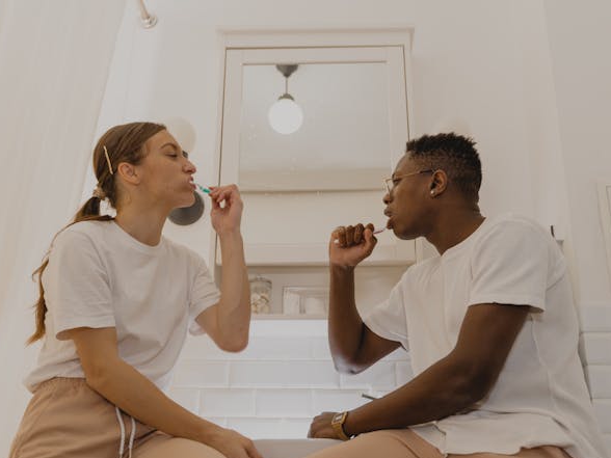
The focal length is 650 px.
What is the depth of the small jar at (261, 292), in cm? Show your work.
Opposite edges: (260, 275), (262, 314)
Actual size ~ 10.7 cm
Apparent size = sqrt((262 - 260)**2 + (314 - 275)**2) = 39 px
Distance from the camera = focal length * actual size / apparent size = 650 * 10.7 / 39 = 178.3 cm
